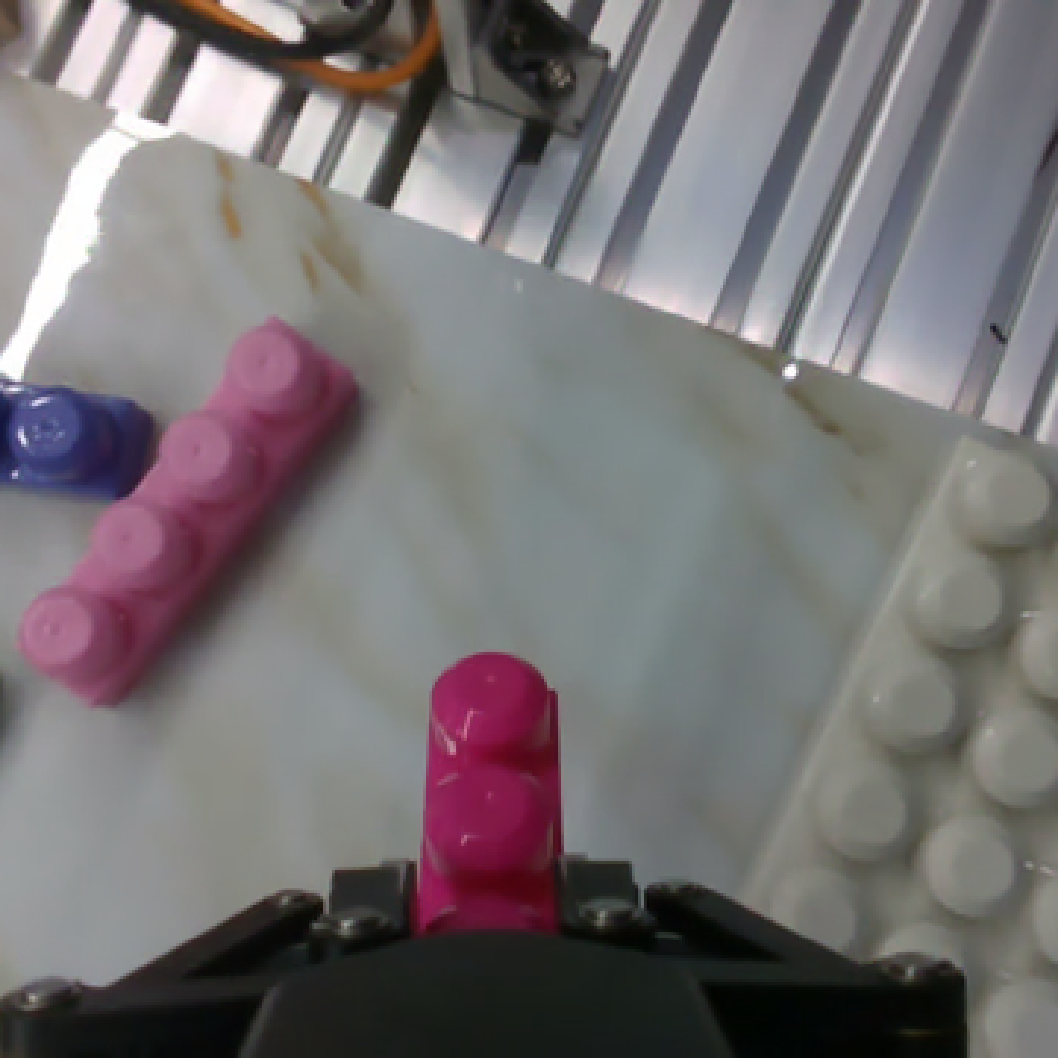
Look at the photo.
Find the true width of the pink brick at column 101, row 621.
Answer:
around 35 mm
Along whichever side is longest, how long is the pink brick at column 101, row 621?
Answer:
around 120 mm
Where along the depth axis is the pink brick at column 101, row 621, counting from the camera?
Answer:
around 376 mm
